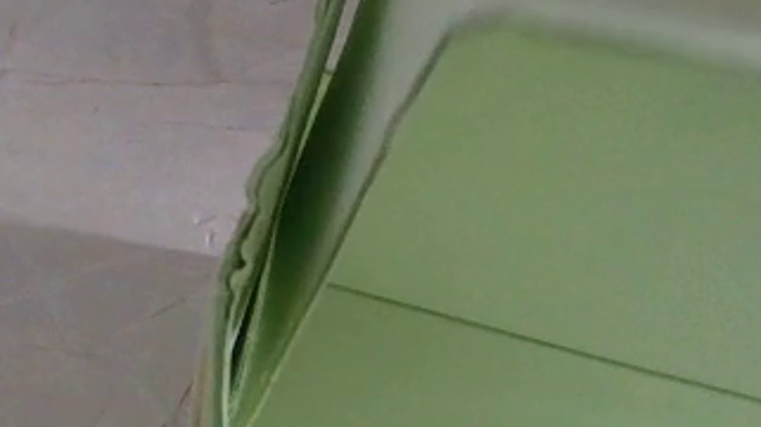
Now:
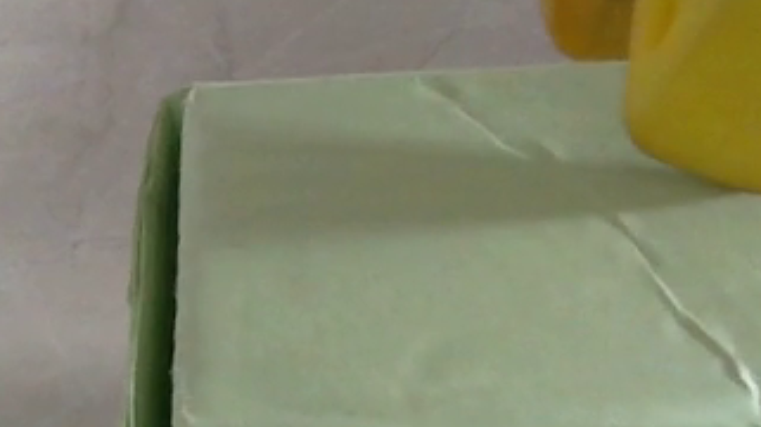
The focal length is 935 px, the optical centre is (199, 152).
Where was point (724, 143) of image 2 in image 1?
moved
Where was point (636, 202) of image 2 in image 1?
moved
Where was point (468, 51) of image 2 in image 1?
out of view
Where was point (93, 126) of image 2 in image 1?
out of view
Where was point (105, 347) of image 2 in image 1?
[29, 191]
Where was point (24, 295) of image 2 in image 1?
out of view
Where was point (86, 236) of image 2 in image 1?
[17, 64]
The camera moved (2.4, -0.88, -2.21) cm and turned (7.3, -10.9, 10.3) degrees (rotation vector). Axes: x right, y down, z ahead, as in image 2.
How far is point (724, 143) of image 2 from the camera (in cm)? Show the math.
In image 1: it moved, so can't triangulate
Depth ≈ 7.5 cm
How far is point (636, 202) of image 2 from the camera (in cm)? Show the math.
In image 1: it moved, so can't triangulate
Depth ≈ 8.1 cm
